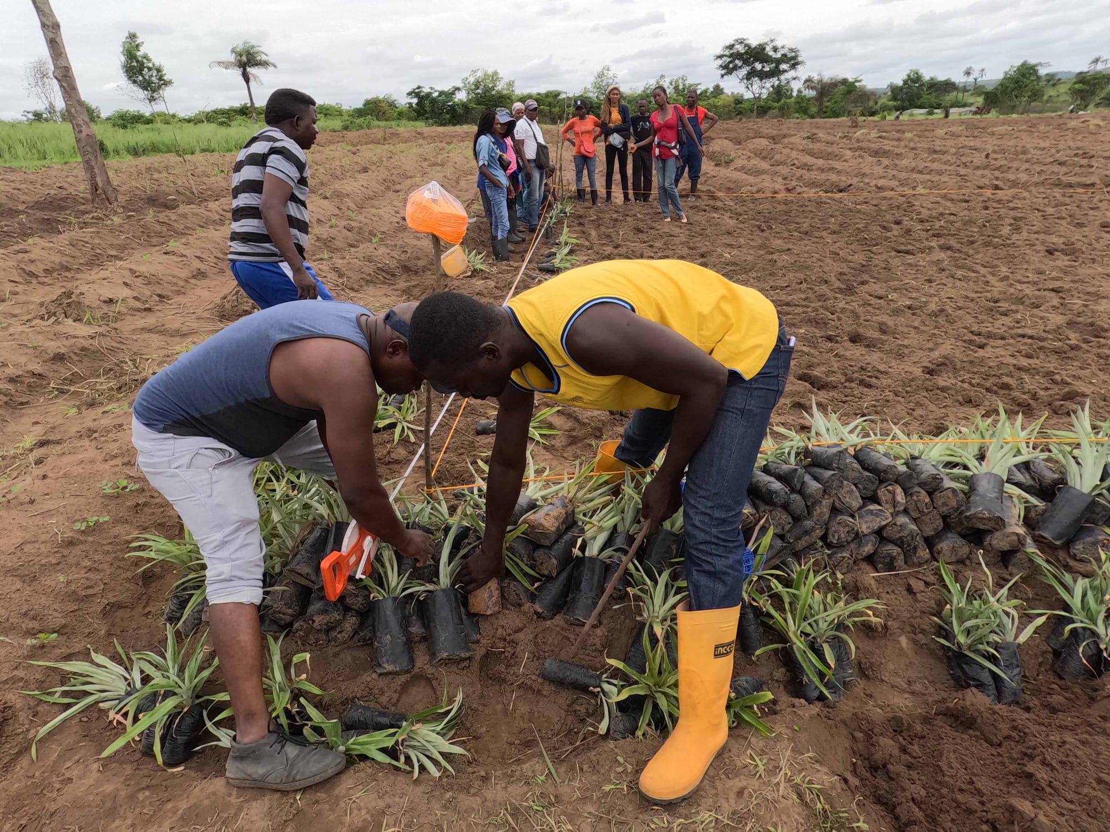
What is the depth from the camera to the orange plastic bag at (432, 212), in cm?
288.5
